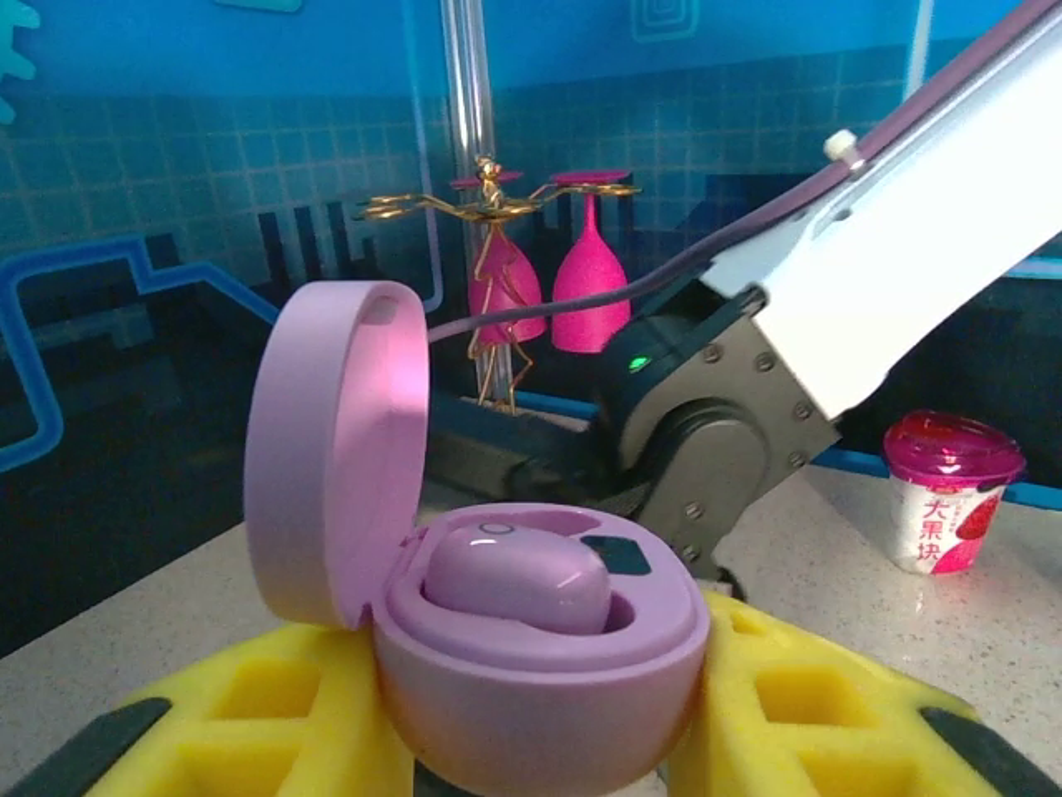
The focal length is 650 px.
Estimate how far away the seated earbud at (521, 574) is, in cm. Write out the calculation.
Physical size ≈ 2.2 cm
Opposite edges: (431, 555), (610, 594)
Size in the image = √((610 - 431)² + (594 - 555)²) = 183 px
Distance from the camera = focal length · physical size / size in the image = 650 · 2.2 / 183 = 7.8 cm
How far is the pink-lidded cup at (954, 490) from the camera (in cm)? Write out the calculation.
Physical size ≈ 12.4 cm
Opposite edges: (954, 415), (954, 572)
Size in the image = 572 - 415 = 157 px
Distance from the camera = focal length · physical size / size in the image = 650 · 12.4 / 157 = 51.3 cm
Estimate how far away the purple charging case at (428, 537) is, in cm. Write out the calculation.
Physical size ≈ 6.2 cm
Opposite edges: (261, 370), (655, 764)
Size in the image = √((655 - 261)² + (764 - 370)²) = 557 px
Distance from the camera = focal length · physical size / size in the image = 650 · 6.2 / 557 = 7.2 cm
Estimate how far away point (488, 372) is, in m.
0.88
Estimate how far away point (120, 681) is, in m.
0.47
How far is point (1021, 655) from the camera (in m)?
0.43
